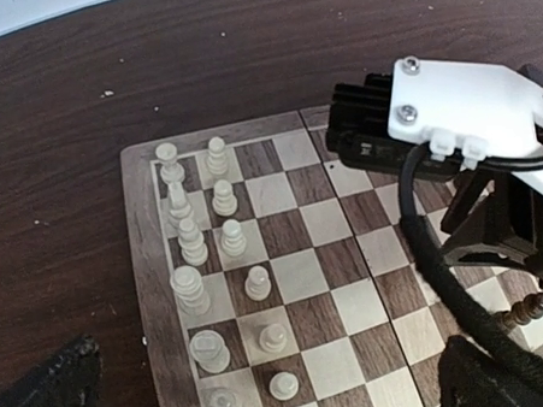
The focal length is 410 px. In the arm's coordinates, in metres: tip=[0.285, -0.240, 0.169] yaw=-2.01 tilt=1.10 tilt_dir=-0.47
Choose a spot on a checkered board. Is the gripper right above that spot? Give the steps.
Checkered board: at (367, 325)
Spot straight below the gripper: (256, 400)
Gap right in the picture ≈ 0.065 m
Gap up in the picture ≈ 0.044 m
Picture right, in the arm's axes = (cos(yaw), sin(yaw)) = (cos(-2.01), sin(-2.01)) = (-0.425, -0.905)
Picture up, in the arm's axes = (-sin(yaw), cos(yaw)) = (0.905, -0.425)
Move = gap right · picture right + gap up · picture up = 0.065 · (-0.425, -0.905) + 0.044 · (0.905, -0.425) = (0.012, -0.078) m
New position = tip + move = (0.285, -0.240) + (0.012, -0.078) = (0.297, -0.318) m
Distance to move = √(0.012² + (-0.078)²) = 0.079 m
Lined up (within 0.02 m)? 0.079 ≥ 0.02, so no
